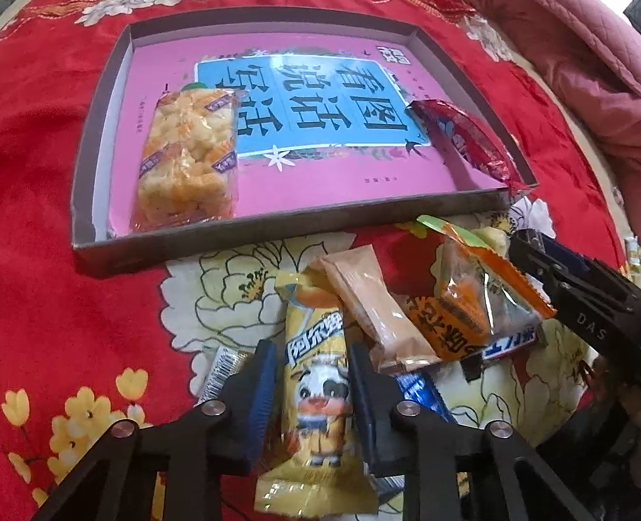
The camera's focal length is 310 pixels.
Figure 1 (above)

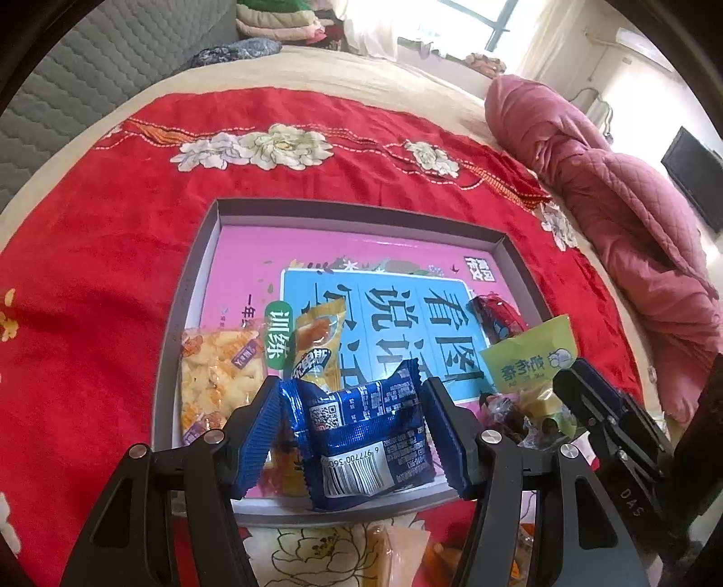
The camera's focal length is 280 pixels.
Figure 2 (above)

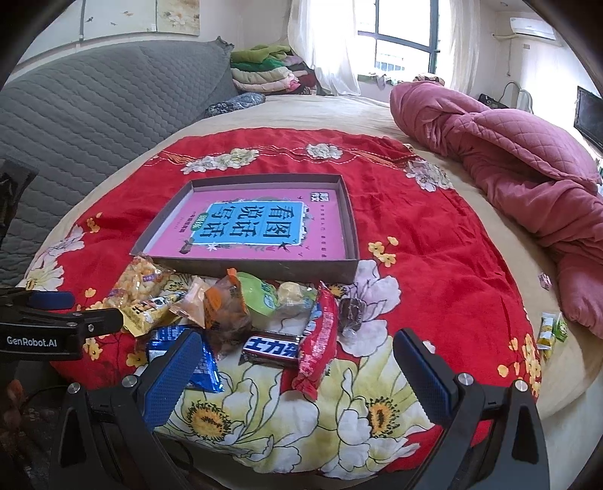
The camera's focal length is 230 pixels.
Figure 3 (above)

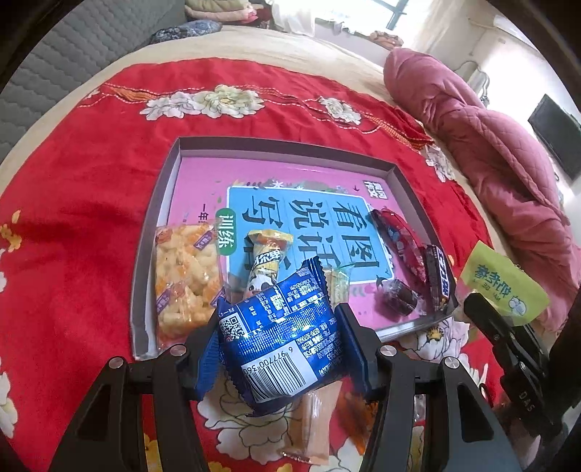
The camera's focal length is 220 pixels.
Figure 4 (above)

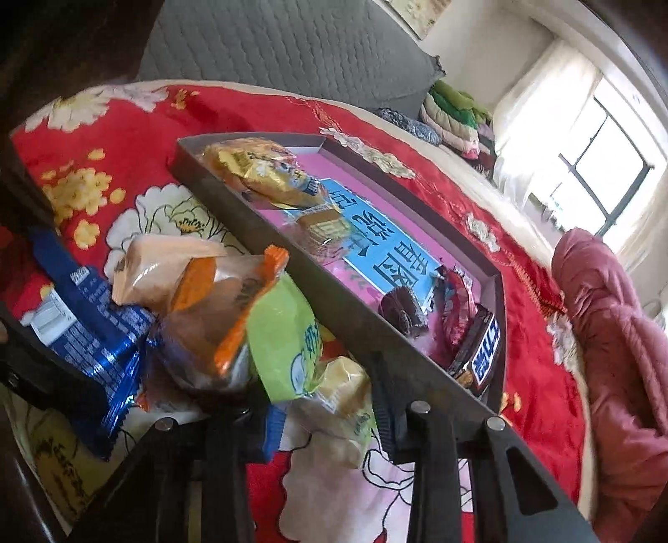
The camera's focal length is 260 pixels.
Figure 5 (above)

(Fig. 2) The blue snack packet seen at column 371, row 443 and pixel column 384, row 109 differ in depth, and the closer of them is the blue snack packet seen at column 371, row 443.
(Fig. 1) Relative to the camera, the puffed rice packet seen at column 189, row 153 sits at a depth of 13 cm.
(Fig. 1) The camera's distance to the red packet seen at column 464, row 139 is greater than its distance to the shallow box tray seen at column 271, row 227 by 6 cm.
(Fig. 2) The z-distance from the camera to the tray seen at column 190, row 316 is 16 cm.
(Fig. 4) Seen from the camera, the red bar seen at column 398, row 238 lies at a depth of 23 cm.
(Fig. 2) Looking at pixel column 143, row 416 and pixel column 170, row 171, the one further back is pixel column 170, row 171.
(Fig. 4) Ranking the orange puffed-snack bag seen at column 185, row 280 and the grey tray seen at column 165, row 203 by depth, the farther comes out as the grey tray.
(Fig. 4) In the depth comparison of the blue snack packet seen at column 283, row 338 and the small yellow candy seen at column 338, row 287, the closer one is the blue snack packet.
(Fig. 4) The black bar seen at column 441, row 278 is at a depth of 19 cm.
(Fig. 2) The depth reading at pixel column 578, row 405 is 12 cm.
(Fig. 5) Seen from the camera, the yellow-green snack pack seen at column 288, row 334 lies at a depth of 8 cm.
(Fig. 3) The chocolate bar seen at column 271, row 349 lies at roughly 19 cm from the camera.
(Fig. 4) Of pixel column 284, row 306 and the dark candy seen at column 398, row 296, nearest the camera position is pixel column 284, row 306.
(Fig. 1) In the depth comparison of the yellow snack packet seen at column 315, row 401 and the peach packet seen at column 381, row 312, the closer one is the yellow snack packet.
